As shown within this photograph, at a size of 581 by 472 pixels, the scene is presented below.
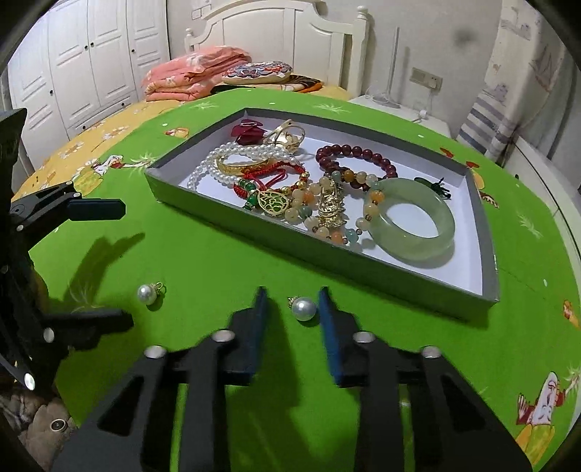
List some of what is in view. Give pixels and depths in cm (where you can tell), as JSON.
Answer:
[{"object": "grey tray", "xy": [327, 251], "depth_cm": 12.5}, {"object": "dark red bead bracelet", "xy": [354, 160]}, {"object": "green cloth", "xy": [203, 261], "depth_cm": 14.7}, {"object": "pearl necklace", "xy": [212, 171]}, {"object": "bed", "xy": [91, 145]}, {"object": "red flower clip", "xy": [249, 133], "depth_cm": 22.9}]

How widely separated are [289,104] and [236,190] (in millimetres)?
283

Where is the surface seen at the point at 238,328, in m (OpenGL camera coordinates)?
(-0.022, -0.036, -0.085)

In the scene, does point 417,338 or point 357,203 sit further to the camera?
point 357,203

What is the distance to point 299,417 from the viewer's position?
0.087m

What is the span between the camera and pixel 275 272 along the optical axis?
0.468ft

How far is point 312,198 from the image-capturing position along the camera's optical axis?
172 mm

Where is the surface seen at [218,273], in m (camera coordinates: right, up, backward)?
(-0.049, -0.022, -0.141)

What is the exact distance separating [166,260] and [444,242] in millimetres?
202

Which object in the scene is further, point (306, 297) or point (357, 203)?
point (357, 203)

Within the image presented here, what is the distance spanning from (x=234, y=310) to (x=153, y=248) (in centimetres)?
8.8

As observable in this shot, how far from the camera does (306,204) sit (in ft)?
0.557

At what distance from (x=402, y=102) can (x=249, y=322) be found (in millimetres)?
1358

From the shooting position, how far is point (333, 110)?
1.129 feet

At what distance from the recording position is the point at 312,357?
0.109 metres

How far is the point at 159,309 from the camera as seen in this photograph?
0.123 m

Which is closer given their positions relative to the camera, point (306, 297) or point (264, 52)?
point (306, 297)

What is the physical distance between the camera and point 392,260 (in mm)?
146
